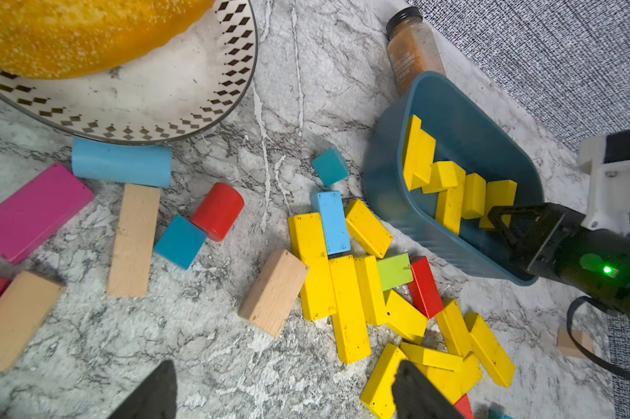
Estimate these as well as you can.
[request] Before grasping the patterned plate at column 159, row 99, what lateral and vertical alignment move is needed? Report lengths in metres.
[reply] 0.097 metres to the left / 0.060 metres up
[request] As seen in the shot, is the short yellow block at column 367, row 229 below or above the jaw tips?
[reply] above
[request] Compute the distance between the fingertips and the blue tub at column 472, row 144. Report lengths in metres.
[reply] 0.393 metres
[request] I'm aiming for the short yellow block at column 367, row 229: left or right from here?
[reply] right
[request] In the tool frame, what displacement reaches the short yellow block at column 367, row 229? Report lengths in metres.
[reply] 0.089 metres to the right / 0.059 metres down / 0.192 metres forward
